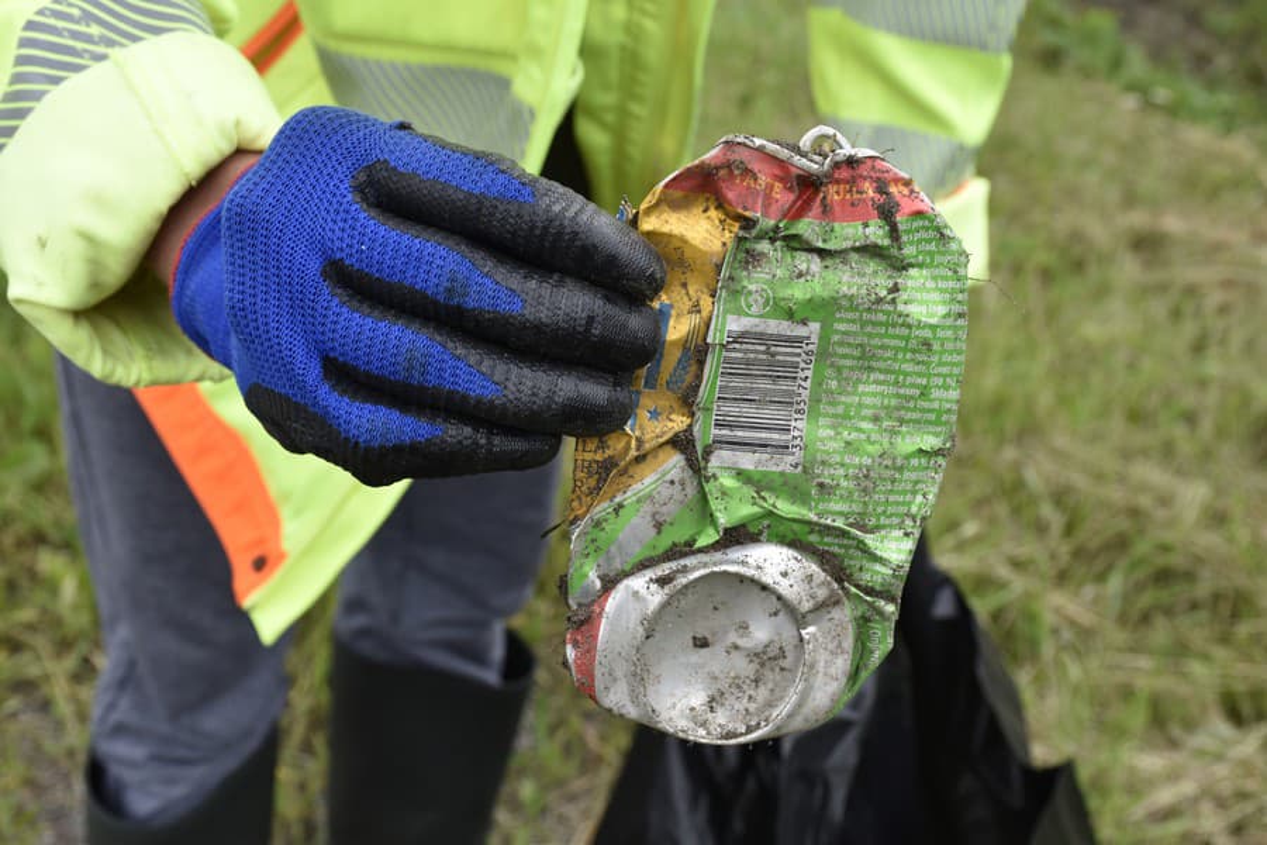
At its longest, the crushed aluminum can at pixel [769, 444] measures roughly 151 millimeters.
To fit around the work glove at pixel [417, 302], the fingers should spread 115 millimeters.
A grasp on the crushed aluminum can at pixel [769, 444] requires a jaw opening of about 87 millimeters.
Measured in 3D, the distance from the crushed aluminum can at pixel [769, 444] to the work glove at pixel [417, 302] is 93 millimeters.
